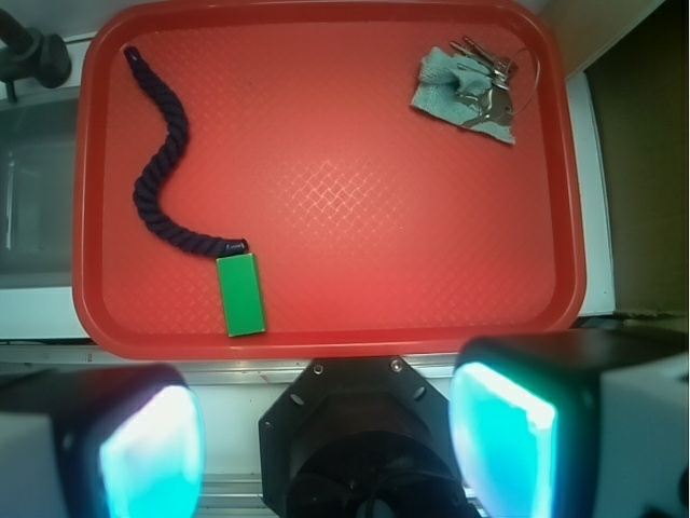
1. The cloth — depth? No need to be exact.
approximately 29 centimeters
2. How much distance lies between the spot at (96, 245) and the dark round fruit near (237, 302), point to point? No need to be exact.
I can't answer that: there isn't a dark round fruit in the photo.
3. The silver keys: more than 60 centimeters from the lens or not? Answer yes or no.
no
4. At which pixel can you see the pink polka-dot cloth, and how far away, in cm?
I can't see the pink polka-dot cloth here.
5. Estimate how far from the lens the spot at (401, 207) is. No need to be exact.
approximately 29 centimeters
